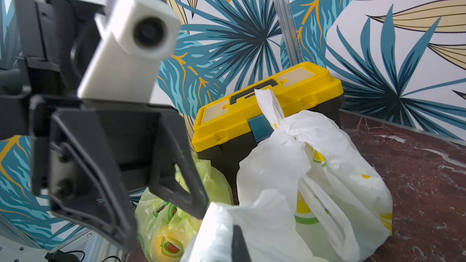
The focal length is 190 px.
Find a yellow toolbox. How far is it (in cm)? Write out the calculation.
Location: (232, 126)
Endpoints: (201, 158), (333, 77)
Span in the image = √((333 − 201)² + (158 − 77)²) = 155 px
Real span ≈ 34.2 cm
Depth = focal length × real span / span in the image = 190 × 34.2 / 155 = 41.9 cm
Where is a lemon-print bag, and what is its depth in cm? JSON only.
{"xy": [308, 161], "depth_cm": 26.2}
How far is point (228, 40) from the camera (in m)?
0.617
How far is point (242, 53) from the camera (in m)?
0.645
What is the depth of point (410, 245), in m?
0.272
